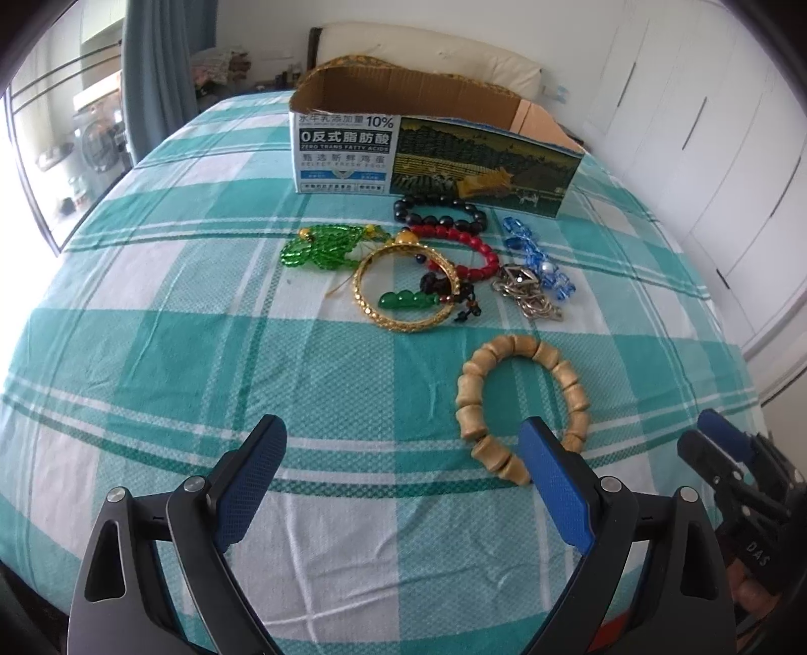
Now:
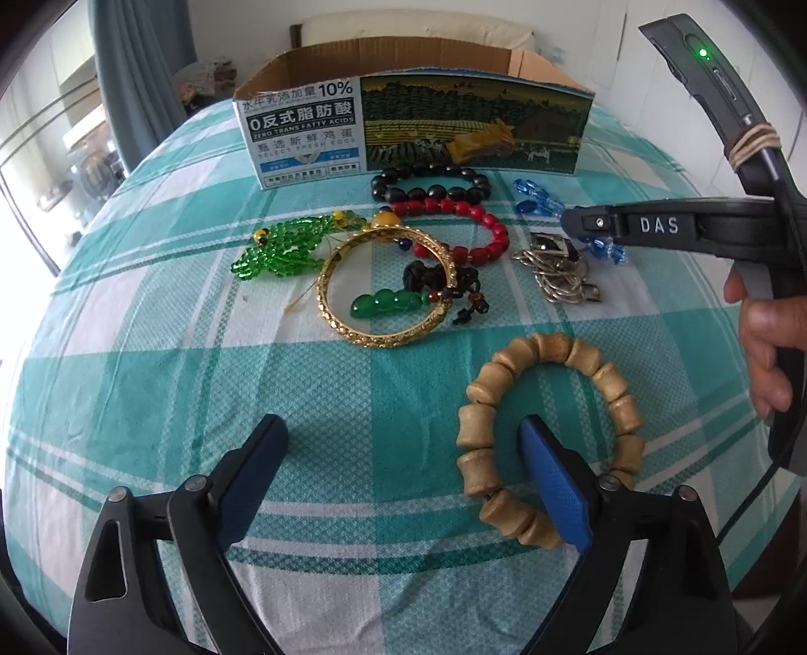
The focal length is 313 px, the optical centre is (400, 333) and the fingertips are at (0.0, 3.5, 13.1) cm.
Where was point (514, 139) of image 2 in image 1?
[511, 184]
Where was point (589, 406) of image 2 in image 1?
[549, 390]
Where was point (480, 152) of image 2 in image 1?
[482, 192]
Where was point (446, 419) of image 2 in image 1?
[447, 386]
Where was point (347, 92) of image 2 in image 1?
[388, 127]
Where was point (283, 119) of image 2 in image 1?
[330, 137]
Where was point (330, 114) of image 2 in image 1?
[370, 141]
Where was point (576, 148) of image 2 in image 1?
[561, 197]
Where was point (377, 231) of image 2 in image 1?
[401, 245]
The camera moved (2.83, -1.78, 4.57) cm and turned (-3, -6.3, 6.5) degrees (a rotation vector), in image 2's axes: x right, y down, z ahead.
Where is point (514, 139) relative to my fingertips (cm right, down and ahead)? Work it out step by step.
Match in image 1: (511, 184)
Lens distortion: too large to triangulate
Estimated depth: about 19.7 cm
Right of the camera: about 8.8 cm
Down from the camera: about -15.2 cm
Offset = (right, down, depth) - fingertips = (8.8, -15.2, 19.7) - (0.0, 3.5, 13.1) = (8.8, -18.7, 6.6) cm
Would closing now pinch that exact spot? no
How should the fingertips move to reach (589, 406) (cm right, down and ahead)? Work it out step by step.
Match in image 1: (549, 390)
Lens distortion: too large to triangulate
Estimated depth: about 11.8 cm
Right of the camera: about 8.4 cm
Down from the camera: about 3.3 cm
Offset = (right, down, depth) - fingertips = (8.4, 3.3, 11.8) - (0.0, 3.5, 13.1) = (8.4, -0.2, -1.3) cm
Would closing now pinch that exact spot? no
